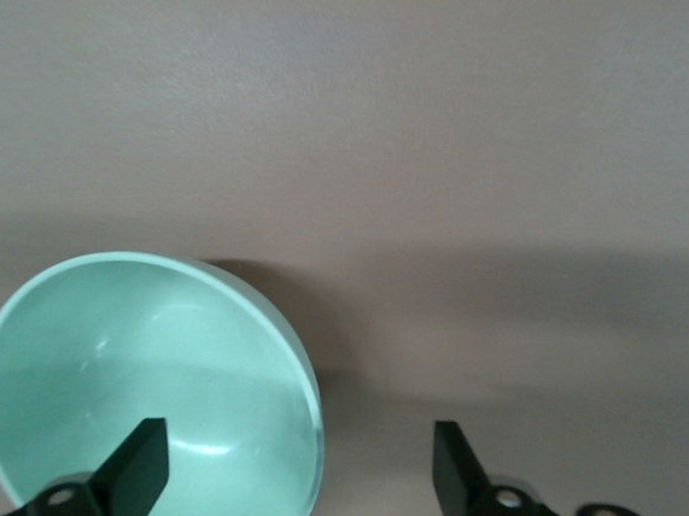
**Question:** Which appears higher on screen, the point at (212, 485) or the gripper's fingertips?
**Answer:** the gripper's fingertips

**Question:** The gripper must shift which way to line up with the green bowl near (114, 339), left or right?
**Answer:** left

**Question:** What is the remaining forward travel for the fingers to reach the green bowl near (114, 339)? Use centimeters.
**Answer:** 5.0

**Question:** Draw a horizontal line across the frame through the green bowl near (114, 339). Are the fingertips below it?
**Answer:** yes

